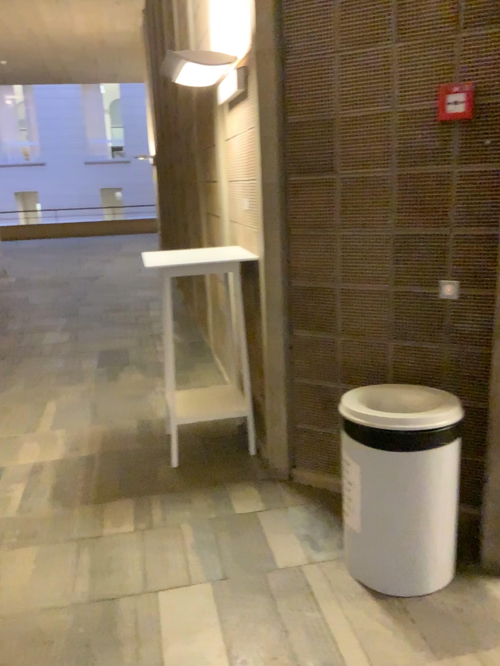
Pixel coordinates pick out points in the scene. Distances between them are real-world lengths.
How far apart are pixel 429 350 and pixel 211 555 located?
131 cm

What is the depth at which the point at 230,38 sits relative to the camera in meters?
3.07

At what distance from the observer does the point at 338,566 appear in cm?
245

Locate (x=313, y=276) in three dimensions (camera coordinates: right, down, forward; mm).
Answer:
(305, -273, 2839)

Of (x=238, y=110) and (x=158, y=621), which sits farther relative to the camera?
(x=238, y=110)

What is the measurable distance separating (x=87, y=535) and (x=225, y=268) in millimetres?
1495

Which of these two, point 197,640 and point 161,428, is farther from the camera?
point 161,428

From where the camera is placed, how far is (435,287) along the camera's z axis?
256 centimetres

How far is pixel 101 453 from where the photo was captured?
3.58 meters

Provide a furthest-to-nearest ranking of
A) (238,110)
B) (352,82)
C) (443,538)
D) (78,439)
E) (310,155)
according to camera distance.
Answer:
(78,439), (238,110), (310,155), (352,82), (443,538)

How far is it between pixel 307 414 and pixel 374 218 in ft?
3.45

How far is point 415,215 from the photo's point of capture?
8.31 feet

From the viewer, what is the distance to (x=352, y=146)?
2595 mm

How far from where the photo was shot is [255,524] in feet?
9.09

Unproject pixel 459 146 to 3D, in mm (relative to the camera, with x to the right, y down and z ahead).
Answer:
(845, -751, 2373)

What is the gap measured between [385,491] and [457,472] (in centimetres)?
37

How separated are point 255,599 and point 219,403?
1.59 metres

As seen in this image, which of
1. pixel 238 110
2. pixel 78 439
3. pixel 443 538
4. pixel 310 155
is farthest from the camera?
pixel 78 439

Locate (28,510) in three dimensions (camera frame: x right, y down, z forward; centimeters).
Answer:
(-111, 90, 298)

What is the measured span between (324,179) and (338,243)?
0.97ft

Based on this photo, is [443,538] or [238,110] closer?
[443,538]

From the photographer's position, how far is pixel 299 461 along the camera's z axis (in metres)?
3.14

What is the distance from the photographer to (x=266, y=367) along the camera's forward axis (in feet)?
10.1
